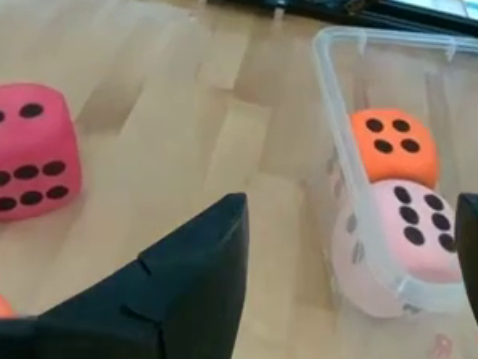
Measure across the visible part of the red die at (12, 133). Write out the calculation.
Physical span ≈ 11.0 cm
Opposite edges: (1, 86), (33, 216)
Apparent span = √((33 - 1)² + (216 - 86)²) = 134 px
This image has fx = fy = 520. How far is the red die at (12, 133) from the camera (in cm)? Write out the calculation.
Depth = focal length · physical span / apparent span = 520 · 11.0 / 134 = 42.7 cm
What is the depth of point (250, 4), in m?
0.742
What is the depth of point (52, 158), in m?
0.411
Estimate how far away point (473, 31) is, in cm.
80.4
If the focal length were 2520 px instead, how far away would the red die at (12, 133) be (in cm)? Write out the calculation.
Depth = focal length · physical span / apparent span = 2520 · 11.0 / 134 = 206.9 cm
